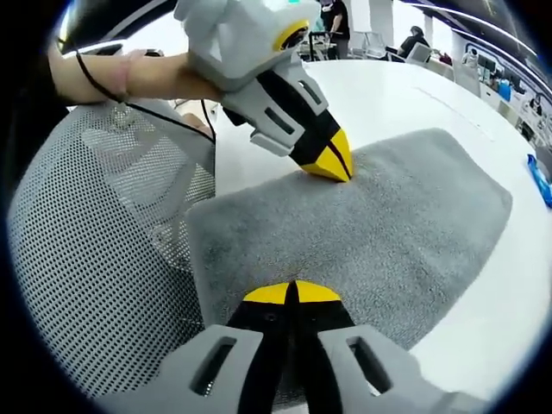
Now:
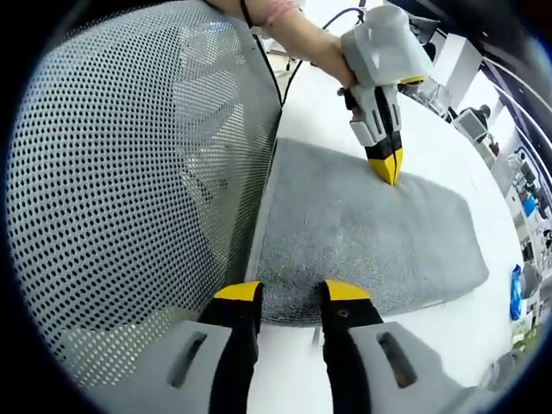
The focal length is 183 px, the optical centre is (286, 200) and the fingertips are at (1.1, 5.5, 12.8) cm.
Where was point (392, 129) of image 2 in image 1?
[314, 114]
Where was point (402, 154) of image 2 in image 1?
[344, 136]
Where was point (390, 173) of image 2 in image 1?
[333, 171]
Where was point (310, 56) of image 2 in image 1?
[172, 92]
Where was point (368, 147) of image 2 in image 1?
[289, 155]
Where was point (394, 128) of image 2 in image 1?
[316, 112]
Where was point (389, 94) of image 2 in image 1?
[290, 72]
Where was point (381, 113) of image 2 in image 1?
[284, 104]
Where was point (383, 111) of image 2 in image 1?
[287, 100]
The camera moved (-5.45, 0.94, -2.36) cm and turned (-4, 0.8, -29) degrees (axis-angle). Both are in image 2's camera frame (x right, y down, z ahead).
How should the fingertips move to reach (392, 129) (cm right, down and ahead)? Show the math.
Match in image 1: (314, 114)
Lens distortion: too large to triangulate
Estimated depth ≈ 17.7 cm
Right of the camera ≈ 12.6 cm
Down from the camera ≈ -8.3 cm
From the fingertips = (right, down, depth) − fingertips = (12.6, -8.3, 17.7) − (1.1, 5.5, 12.8) = (11.5, -13.8, 4.9) cm
If I closed now, would that point be between the fingertips? no
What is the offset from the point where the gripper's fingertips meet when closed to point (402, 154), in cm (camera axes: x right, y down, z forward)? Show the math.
Match in image 1: (344, 136)
Lens distortion: too large to triangulate
Estimated depth ≈ 19.2 cm
Right of the camera ≈ 14.7 cm
Down from the camera ≈ -5.8 cm
From the fingertips = (right, down, depth) − fingertips = (14.7, -5.8, 19.2) − (1.1, 5.5, 12.8) = (13.6, -11.3, 6.4) cm
If I closed now, would that point be between the fingertips? no
